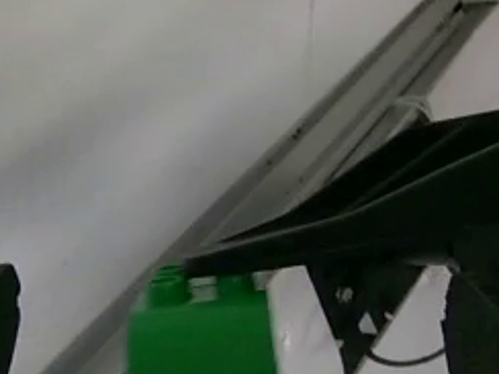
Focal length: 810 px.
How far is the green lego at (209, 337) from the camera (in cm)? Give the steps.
Real size ≈ 3.0 cm
Opposite edges: (128, 346), (270, 331)
Apparent size = √((270 - 128)² + (346 - 331)²) = 143 px
Depth = focal length × real size / apparent size = 810 × 3.0 / 143 = 17.0 cm
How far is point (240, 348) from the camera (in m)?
0.171
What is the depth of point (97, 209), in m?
0.396
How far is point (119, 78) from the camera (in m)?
0.407
